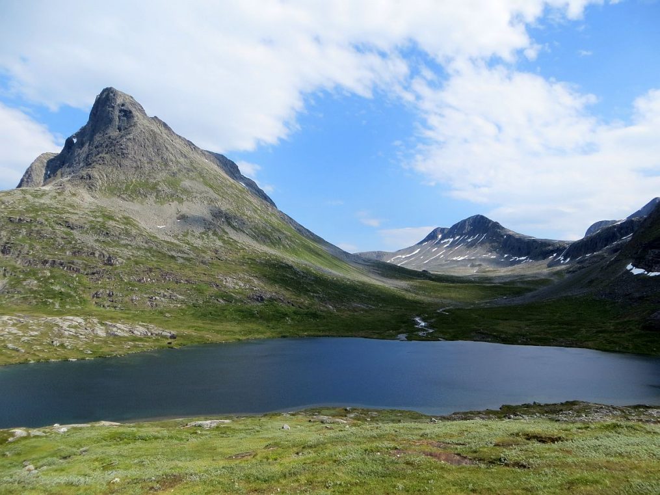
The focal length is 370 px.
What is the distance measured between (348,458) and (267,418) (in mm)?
34908

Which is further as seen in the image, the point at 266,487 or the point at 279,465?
the point at 279,465

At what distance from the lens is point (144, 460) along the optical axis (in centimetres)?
3581

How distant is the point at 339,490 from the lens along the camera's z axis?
22.3 metres

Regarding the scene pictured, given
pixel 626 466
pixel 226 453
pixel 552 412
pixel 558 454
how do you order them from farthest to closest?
pixel 552 412
pixel 226 453
pixel 558 454
pixel 626 466

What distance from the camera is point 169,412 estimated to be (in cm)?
6569

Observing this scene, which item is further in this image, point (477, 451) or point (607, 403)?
point (607, 403)

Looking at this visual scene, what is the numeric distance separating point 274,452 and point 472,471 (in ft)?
61.1

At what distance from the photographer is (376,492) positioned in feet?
70.6

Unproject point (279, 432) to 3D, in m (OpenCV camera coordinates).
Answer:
(-6.40, 23.62, 47.56)

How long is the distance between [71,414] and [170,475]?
47508 millimetres

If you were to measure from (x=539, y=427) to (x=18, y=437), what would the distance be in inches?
2470

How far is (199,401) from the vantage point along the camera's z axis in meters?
71.8

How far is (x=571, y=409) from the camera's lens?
6291cm

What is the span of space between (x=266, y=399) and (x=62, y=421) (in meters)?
33.7

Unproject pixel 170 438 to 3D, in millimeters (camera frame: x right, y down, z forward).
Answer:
(-19518, 23326, 45375)

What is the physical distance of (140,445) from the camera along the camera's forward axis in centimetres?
4175

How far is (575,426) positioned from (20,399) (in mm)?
89556

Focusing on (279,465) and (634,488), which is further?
(279,465)

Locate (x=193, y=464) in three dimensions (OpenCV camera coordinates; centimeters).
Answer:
(-1204, 1914, 3278)

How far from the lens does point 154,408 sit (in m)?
67.4

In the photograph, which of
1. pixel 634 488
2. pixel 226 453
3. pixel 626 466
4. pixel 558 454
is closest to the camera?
pixel 634 488

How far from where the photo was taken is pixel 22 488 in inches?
1150
